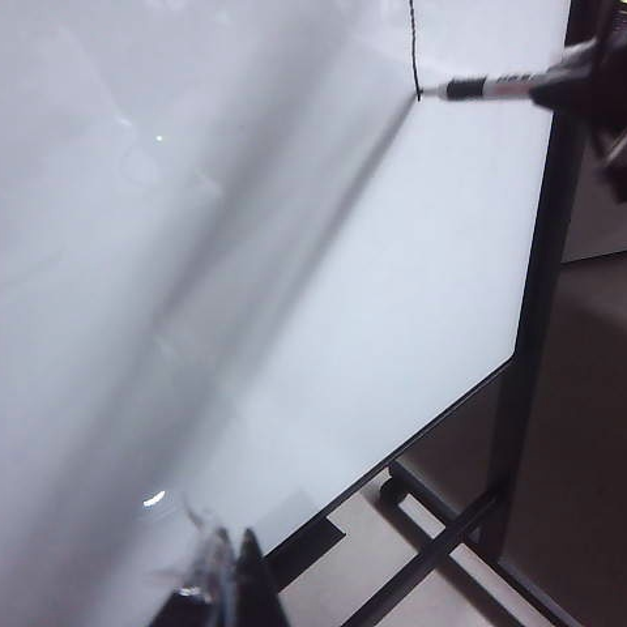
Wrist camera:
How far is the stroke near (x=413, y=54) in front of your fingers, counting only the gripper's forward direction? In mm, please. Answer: 361 mm
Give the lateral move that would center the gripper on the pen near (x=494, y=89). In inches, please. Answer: Right: 5.0 in
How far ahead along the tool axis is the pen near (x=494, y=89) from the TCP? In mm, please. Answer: 310 mm
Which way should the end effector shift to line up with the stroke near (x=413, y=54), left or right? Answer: Right
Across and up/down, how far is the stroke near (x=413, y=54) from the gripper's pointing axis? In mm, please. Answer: Right: 87 mm, up: 40 mm
